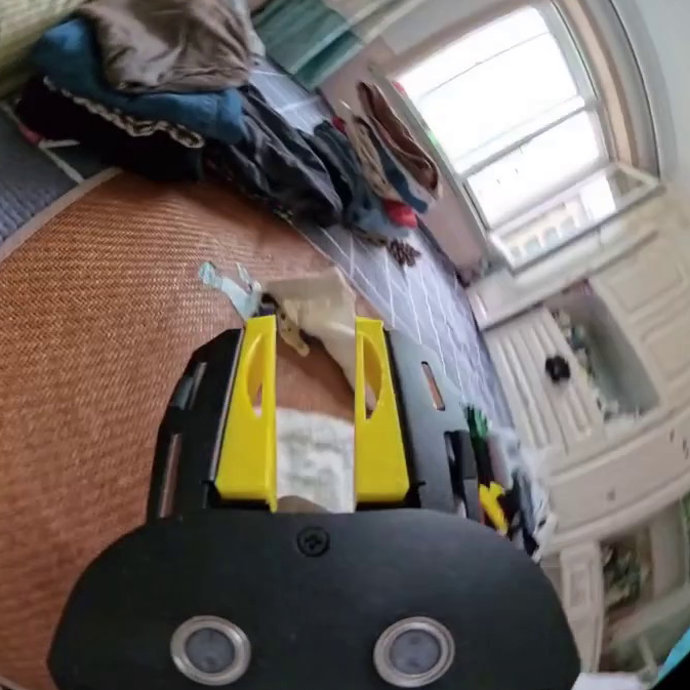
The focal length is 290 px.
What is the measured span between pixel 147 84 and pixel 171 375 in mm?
329

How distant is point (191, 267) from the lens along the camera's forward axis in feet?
1.09

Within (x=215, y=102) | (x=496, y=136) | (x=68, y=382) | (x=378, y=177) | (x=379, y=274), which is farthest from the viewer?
(x=496, y=136)

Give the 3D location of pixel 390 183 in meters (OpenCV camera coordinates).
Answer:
(0.146, -0.483, 0.784)

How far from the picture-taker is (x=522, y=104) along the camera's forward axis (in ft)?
6.17

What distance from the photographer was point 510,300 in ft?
8.11

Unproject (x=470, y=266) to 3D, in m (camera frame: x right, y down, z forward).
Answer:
(1.392, -0.840, 2.960)

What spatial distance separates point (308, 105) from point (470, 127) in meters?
1.77

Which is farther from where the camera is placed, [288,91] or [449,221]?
[449,221]

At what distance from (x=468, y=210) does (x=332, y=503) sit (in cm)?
285.7

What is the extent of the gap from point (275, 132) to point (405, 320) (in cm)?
75.4

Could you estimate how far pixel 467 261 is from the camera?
2933 mm

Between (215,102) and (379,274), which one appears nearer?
(215,102)

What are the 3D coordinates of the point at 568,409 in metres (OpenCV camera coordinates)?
(1.653, 0.501, 1.767)

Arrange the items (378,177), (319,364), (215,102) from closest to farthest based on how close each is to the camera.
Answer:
1. (215,102)
2. (319,364)
3. (378,177)

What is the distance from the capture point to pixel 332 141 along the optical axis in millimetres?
832

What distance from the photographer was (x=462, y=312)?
245.3 centimetres

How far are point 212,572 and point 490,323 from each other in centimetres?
284.4

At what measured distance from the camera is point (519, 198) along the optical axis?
8.640 ft

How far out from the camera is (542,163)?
229.7 cm

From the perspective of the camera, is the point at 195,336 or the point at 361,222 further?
the point at 361,222

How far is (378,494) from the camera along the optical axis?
0.07 metres

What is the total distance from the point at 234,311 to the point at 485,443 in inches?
47.20
